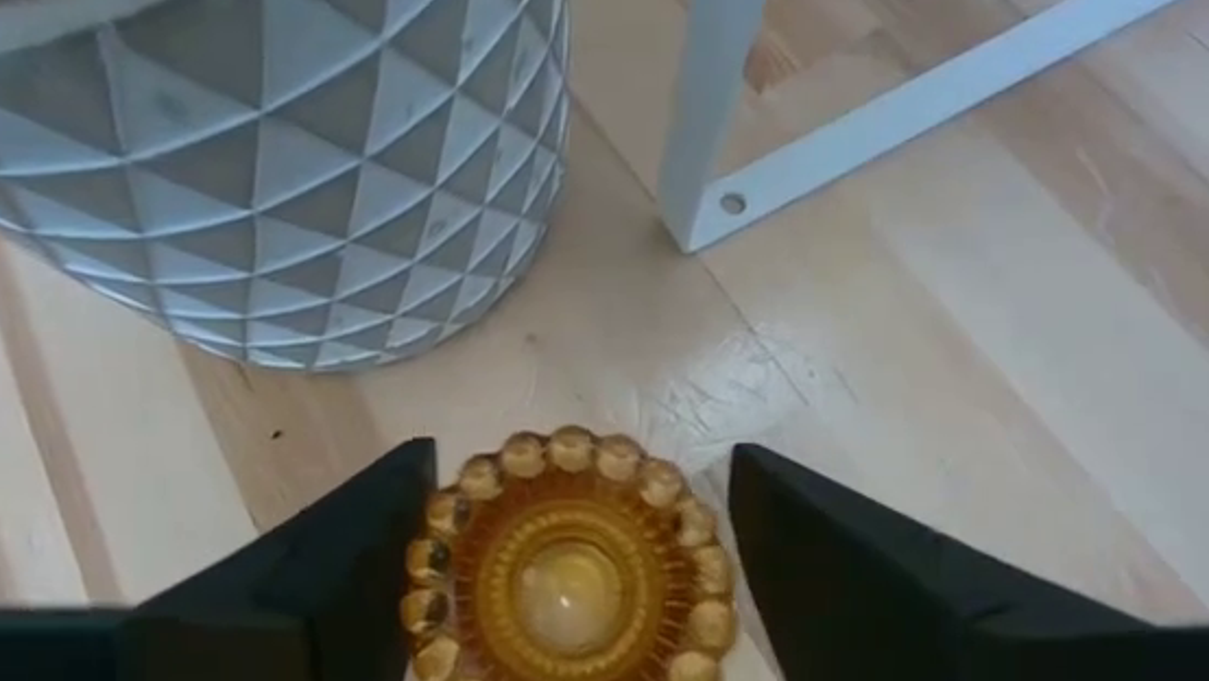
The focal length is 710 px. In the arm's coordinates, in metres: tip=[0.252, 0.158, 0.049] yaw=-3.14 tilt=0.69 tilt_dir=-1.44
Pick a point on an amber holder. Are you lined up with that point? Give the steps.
Amber holder: pixel (568, 581)
Where the gripper would land if lowered vertically: (586, 468)
Error right in the picture ≈ -0.003 m
Error up in the picture ≈ -0.017 m
Picture right, in the arm's axes = (cos(yaw), sin(yaw)) = (cos(-3.14), sin(-3.14)) = (-1.000, -0.002)
Picture up, in the arm's axes = (-sin(yaw), cos(yaw)) = (0.002, -1.000)
Move = error right · picture right + error up · picture up = -0.003 · (-1.000, -0.002) + (-0.017) · (0.002, -1.000) = (0.003, 0.017) m
New position = tip + move = (0.252, 0.158) + (0.003, 0.017) = (0.255, 0.175) m
Distance to move = √(0.003² + 0.017²) = 0.017 m
Lined up (within 0.02 m)? 0.017 < 0.02, so yes
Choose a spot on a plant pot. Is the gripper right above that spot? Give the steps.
Plant pot: pixel (236, 147)
Where the gripper would land if lowered vertically: (586, 468)
Error right in the picture ≈ -0.043 m
Error up in the picture ≈ 0.035 m
Picture right, in the arm's axes = (cos(yaw), sin(yaw)) = (cos(-3.14), sin(-3.14)) = (-1.000, -0.002)
Picture up, in the arm's axes = (-sin(yaw), cos(yaw)) = (0.002, -1.000)
Move = error right · picture right + error up · picture up = -0.043 · (-1.000, -0.002) + 0.035 · (0.002, -1.000) = (0.043, -0.035) m
New position = tip + move = (0.252, 0.158) + (0.043, -0.035) = (0.295, 0.123) m
Distance to move = √(0.043² + (-0.035)²) = 0.055 m
Lined up (within 0.02 m)? 0.055 ≥ 0.02, so no
